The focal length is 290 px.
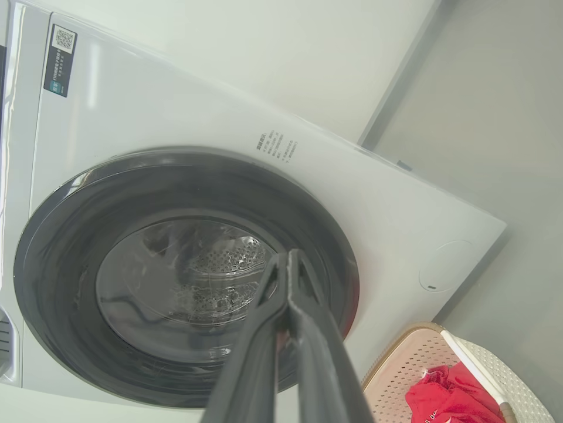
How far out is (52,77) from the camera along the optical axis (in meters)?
0.312

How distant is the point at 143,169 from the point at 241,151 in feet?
0.368

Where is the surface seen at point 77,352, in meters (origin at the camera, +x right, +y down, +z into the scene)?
(-0.292, 0.200, 0.393)

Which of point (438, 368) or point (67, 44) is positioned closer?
point (67, 44)

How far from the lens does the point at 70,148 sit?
33.9 cm

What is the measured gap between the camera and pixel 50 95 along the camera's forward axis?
318 mm

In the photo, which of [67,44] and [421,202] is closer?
[67,44]

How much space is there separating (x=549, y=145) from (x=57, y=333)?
0.777 meters

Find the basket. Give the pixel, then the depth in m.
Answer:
(415,352), 0.465 m

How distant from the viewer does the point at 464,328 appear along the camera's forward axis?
504 mm

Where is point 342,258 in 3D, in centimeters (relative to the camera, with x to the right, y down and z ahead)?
(8.5, 6.6, 39.8)

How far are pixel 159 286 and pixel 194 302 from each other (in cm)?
6.8

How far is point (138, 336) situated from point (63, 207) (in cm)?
24.7

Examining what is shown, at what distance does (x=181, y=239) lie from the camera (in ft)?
1.481

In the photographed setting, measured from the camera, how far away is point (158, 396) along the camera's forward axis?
1.431ft

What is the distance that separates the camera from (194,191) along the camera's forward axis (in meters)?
0.344

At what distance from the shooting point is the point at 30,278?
0.347 m
